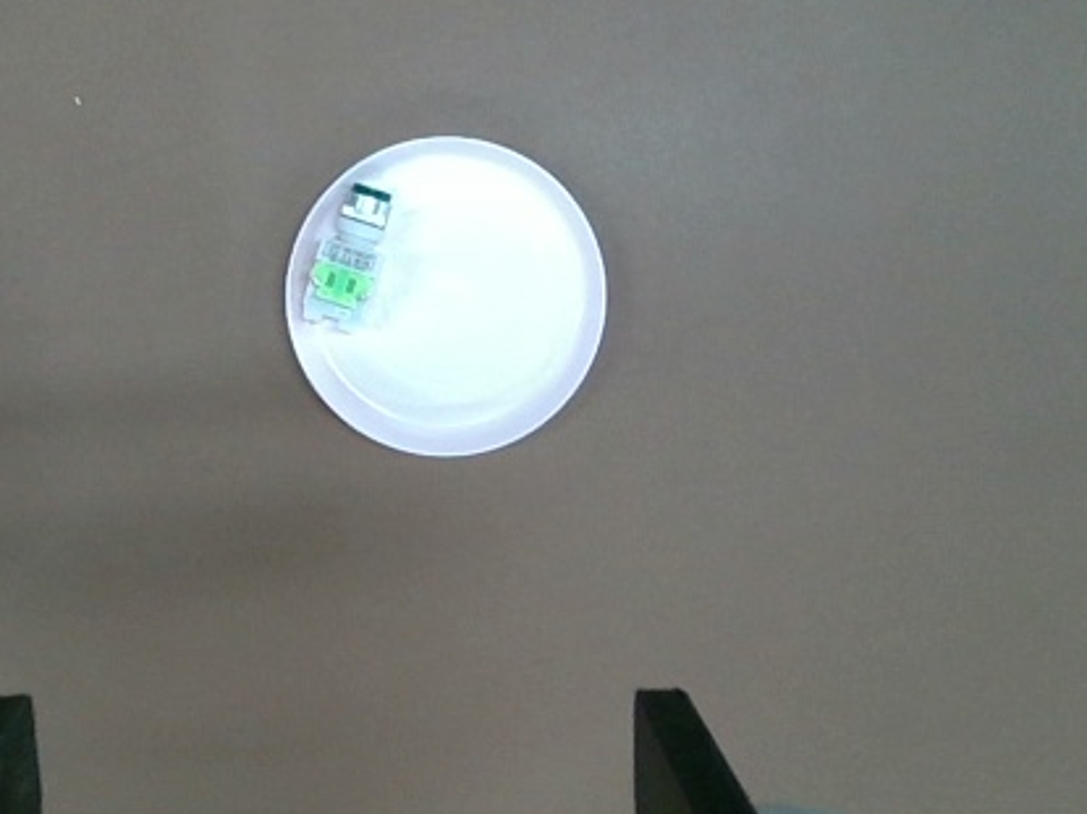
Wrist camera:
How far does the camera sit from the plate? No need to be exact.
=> 60 centimetres
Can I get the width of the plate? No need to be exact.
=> 18 centimetres
